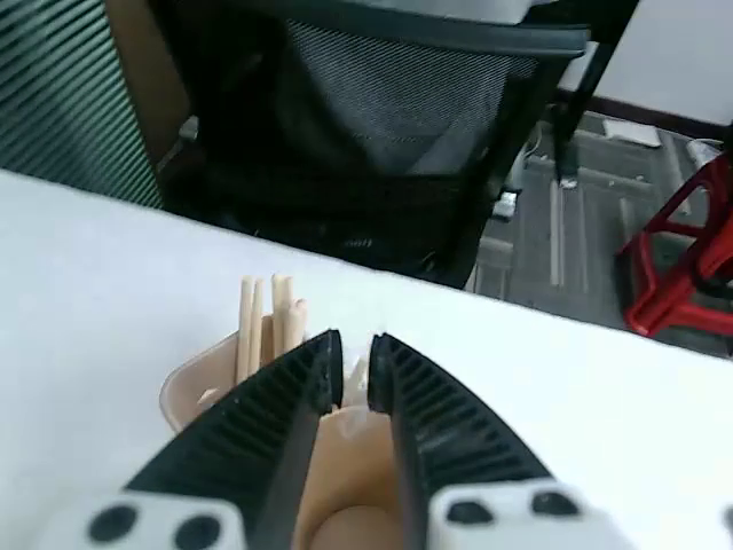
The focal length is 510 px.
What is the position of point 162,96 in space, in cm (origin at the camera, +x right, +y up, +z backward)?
(-48.1, 39.9, -116.0)

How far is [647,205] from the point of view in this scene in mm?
1813

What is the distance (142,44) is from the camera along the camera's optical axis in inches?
41.26

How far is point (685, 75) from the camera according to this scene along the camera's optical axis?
6.367 feet

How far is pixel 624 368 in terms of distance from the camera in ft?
1.53

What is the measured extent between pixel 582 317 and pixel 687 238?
0.52 meters

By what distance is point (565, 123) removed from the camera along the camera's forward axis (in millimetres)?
1969

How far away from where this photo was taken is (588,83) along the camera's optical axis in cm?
182.6

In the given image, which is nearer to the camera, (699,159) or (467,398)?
(467,398)

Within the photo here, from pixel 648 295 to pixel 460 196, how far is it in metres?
0.94

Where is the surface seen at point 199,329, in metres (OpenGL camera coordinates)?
(-0.153, -0.046, -0.446)

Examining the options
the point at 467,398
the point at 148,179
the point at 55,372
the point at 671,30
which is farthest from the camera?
the point at 671,30

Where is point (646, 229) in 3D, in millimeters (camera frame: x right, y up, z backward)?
(815, 139, -1572)

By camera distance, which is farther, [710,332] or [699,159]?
[699,159]

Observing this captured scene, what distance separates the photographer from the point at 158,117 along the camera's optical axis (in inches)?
46.22

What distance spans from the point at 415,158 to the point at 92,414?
491 mm

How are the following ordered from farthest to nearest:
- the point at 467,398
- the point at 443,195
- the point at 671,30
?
the point at 671,30, the point at 443,195, the point at 467,398

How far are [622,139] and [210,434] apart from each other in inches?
89.83

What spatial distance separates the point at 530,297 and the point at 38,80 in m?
1.25

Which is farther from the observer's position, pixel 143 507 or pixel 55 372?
pixel 55 372

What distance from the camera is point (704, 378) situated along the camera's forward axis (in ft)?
1.54

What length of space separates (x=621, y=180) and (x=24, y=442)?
1953mm

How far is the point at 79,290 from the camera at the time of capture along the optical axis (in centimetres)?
45.7
